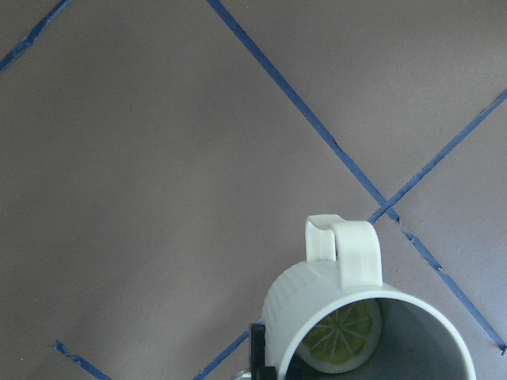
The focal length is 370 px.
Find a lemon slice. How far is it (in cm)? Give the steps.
Pixel: (344, 340)
Endpoints: (310, 366), (380, 313)
Apparent span = √((380 − 310)² + (366 − 313)²) = 88 px
Physical span ≈ 5.0 cm
Depth = focal length × physical span / apparent span = 370 × 5.0 / 88 = 21.0 cm
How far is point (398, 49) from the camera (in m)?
0.42
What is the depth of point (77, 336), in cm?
43.3
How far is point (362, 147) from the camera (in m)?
0.44
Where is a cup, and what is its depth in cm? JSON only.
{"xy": [348, 317], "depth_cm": 20.7}
